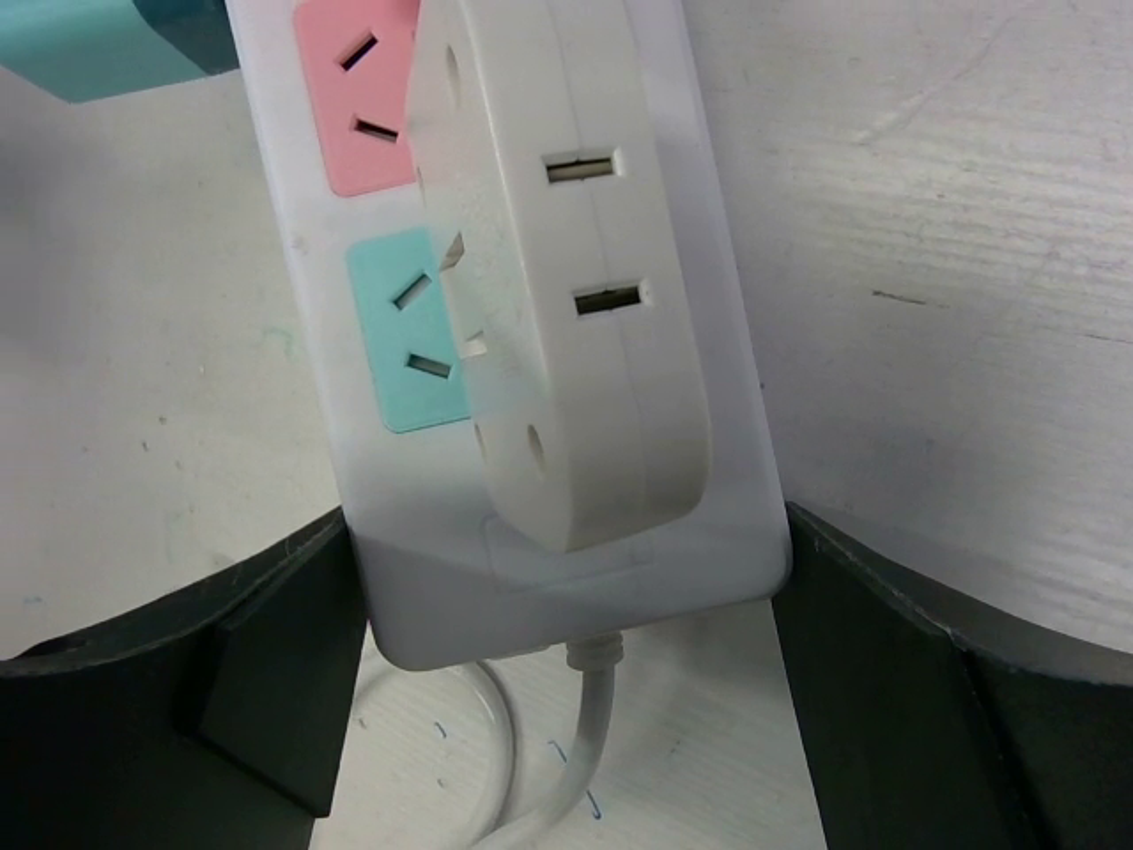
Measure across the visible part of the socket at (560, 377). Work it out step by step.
Real size ≈ 7.6 cm
Edge pixels: (330, 431), (747, 334)
Size in the image = √((747 - 330)² + (431 - 334)²) = 428 px
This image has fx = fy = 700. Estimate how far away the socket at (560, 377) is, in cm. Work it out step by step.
Depth = focal length · real size / size in the image = 700 · 7.6 / 428 = 12.4 cm
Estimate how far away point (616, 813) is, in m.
0.18
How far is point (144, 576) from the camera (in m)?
0.26
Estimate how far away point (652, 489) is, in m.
0.09
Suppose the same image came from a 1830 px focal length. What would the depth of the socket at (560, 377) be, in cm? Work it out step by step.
Depth = focal length · real size / size in the image = 1830 · 7.6 / 428 = 32.5 cm
